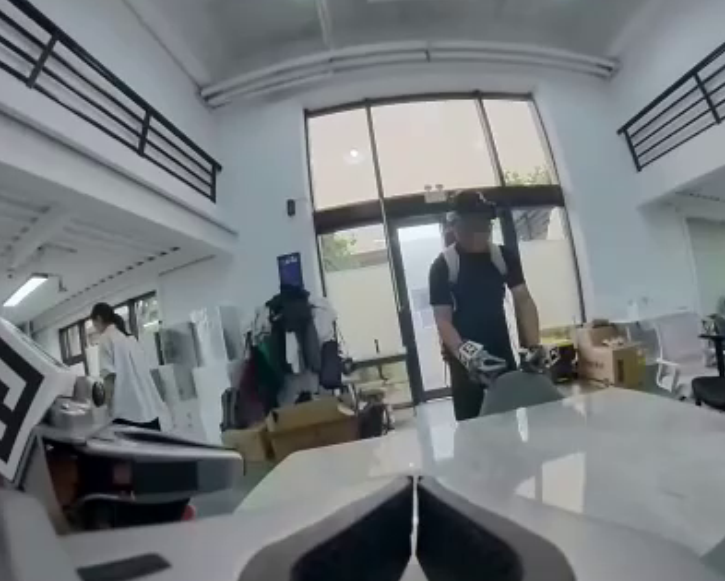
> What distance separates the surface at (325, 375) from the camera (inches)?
That's 117.3 inches.
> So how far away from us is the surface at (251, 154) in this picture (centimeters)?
Looks like 392.1 centimeters.
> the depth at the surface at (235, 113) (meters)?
Maybe 4.075 meters.
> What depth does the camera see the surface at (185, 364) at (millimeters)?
I'd say 3149 millimeters.
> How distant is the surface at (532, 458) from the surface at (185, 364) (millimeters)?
I'd say 3739 millimeters.
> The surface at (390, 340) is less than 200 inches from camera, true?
Yes
